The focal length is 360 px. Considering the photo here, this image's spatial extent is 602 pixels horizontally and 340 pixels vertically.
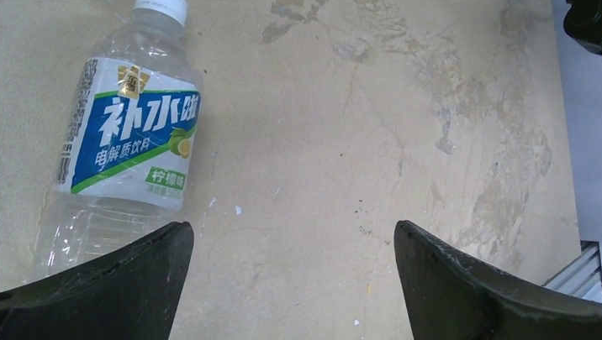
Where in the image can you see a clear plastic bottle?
(127, 136)

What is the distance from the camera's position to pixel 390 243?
373 mm

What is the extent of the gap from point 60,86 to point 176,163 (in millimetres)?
97

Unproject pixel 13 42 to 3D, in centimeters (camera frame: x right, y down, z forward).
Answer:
(-16.8, -7.5, 21.3)

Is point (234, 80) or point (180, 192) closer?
point (180, 192)

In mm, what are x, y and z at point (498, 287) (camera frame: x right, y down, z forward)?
(44, 26, 78)

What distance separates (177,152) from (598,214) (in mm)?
754

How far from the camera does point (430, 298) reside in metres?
0.10

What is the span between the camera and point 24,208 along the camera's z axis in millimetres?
214

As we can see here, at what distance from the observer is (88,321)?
0.08m

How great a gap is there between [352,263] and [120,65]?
0.26m

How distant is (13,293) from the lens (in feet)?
0.26

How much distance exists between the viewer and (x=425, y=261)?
0.355 ft

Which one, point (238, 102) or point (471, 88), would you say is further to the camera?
point (471, 88)

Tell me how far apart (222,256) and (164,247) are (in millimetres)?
163

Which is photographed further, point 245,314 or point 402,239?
point 245,314

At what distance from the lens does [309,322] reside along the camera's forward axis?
31.6 centimetres

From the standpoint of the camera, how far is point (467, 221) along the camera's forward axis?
17.63 inches
